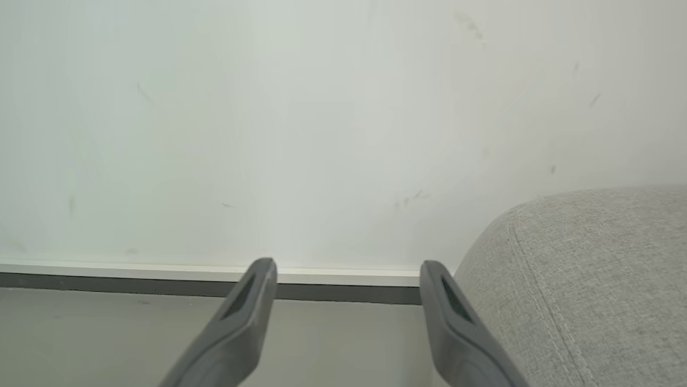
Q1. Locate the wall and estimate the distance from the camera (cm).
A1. (x=324, y=97), 49.7 cm

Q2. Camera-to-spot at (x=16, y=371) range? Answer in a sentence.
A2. The camera's distance to the spot at (x=16, y=371) comes out to 54.5 cm.

